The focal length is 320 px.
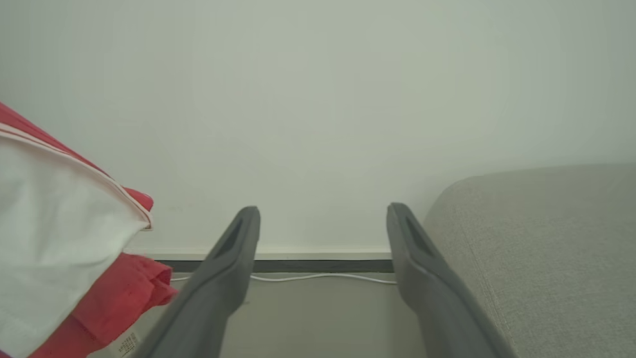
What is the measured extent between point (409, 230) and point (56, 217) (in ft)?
0.634

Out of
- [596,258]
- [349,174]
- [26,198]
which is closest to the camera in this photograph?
[26,198]

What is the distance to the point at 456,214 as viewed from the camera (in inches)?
16.65

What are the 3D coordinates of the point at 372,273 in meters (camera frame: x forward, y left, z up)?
(0.796, -0.136, -0.239)

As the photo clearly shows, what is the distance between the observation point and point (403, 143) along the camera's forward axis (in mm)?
627

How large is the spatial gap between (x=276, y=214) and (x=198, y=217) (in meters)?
0.208

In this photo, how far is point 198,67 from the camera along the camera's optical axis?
23.76 inches

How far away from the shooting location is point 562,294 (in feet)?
0.857

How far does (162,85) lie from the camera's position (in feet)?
2.070

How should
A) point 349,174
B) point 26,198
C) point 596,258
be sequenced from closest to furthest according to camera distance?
1. point 26,198
2. point 596,258
3. point 349,174

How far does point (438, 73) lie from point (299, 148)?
0.974ft

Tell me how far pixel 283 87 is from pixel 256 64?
0.210 feet

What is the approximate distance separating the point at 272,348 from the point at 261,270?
22.8 centimetres

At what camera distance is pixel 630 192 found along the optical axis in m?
0.355

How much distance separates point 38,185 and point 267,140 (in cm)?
50.2

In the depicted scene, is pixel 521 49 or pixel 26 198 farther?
pixel 521 49

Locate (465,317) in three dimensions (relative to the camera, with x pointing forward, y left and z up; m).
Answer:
(0.067, -0.032, -0.030)

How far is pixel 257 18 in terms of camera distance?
0.547 meters

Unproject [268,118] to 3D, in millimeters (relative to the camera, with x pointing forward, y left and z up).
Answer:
(637, 100, 122)

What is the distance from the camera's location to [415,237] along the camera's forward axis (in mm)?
93

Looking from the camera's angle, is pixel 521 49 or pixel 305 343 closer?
pixel 521 49

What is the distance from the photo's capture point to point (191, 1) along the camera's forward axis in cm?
54.6
